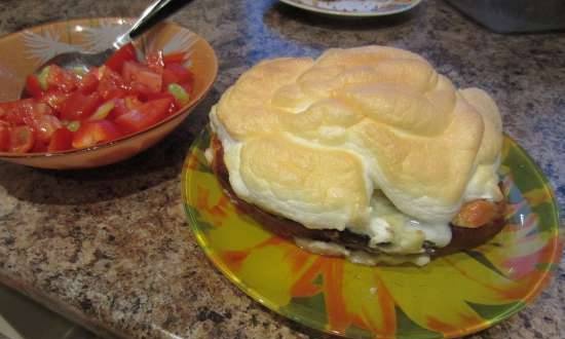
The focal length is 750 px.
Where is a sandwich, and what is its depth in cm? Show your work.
Location: (362, 154)
Opposite edges: (212, 123), (499, 187)
Size in pixels = √((499 − 212)² + (187 − 123)²) = 294 px
True size ≈ 15.5 cm
Depth = focal length × true size / size in pixels = 750 × 15.5 / 294 = 39.5 cm
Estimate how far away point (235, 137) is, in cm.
41.5
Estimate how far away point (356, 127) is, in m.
0.394
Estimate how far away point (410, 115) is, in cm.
39.3
